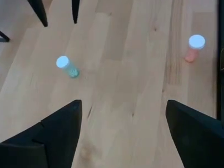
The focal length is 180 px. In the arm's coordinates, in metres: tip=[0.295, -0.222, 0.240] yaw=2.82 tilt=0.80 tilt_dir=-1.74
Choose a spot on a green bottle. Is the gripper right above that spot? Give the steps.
Green bottle: pixel (66, 66)
Going straight down, the gripper lands at: (134, 146)
Offset right in the image: about -0.122 m
Offset up in the image: about 0.145 m
Image right, in the arm's axes = (cos(yaw), sin(yaw)) = (cos(2.82), sin(2.82)) = (-0.949, 0.316)
Image up, in the arm's axes = (-sin(yaw), cos(yaw)) = (-0.316, -0.949)
Move = offset right * image right + offset up * image up = -0.122 * (-0.949, 0.316) + 0.145 * (-0.316, -0.949) = (0.070, -0.176) m
New position = tip + move = (0.295, -0.222) + (0.070, -0.176) = (0.365, -0.398) m
Length of the move = sqrt(0.070^2 + (-0.176)^2) = 0.189 m
Lined up (within 0.02 m)? 0.189 >= 0.02, so no
